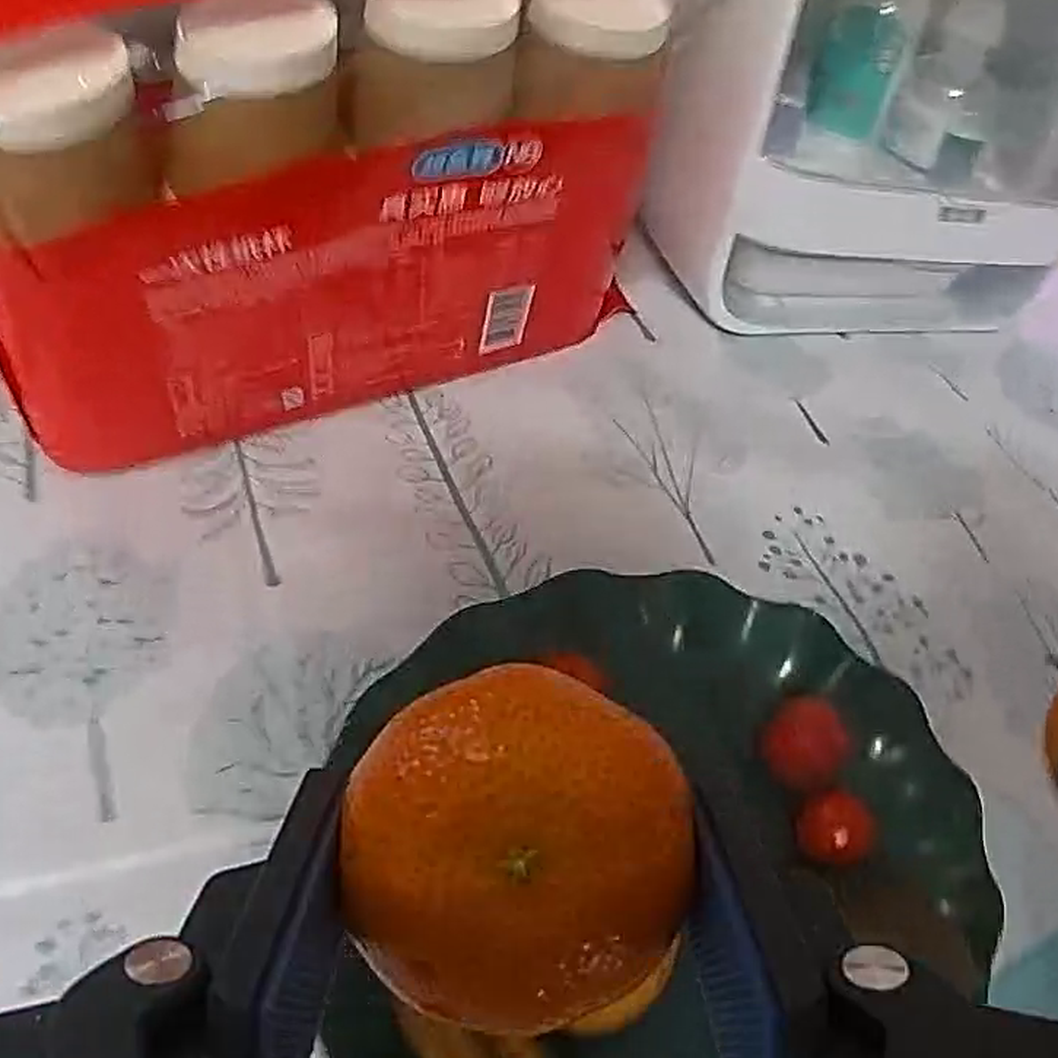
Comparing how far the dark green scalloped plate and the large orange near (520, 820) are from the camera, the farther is the dark green scalloped plate.
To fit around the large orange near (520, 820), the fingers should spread 42mm.
